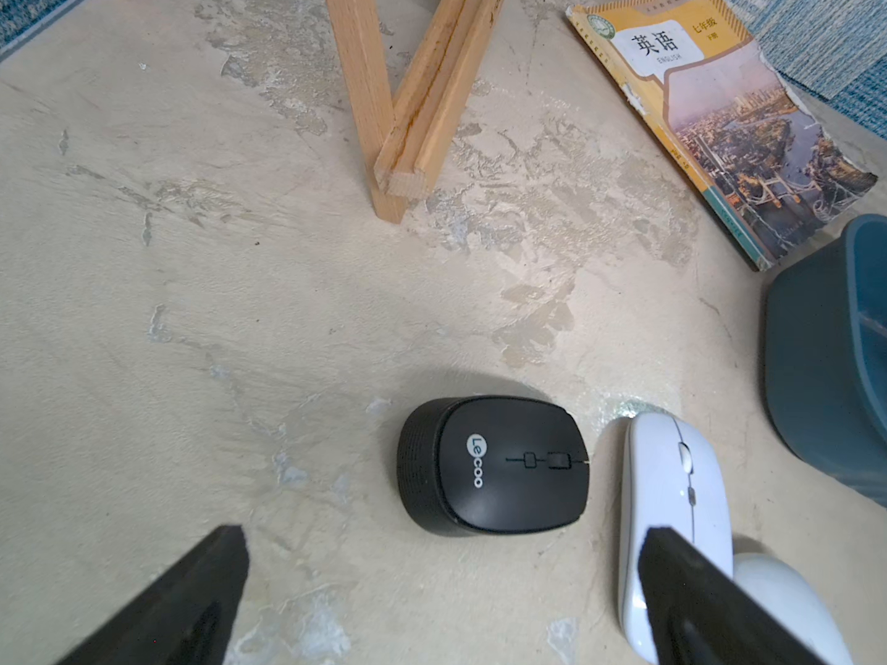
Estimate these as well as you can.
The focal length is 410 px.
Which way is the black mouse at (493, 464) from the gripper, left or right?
From what I can see, right.
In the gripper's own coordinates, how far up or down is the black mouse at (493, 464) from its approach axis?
It's 0.048 m down.
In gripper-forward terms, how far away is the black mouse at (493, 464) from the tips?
Estimated 0.069 m.
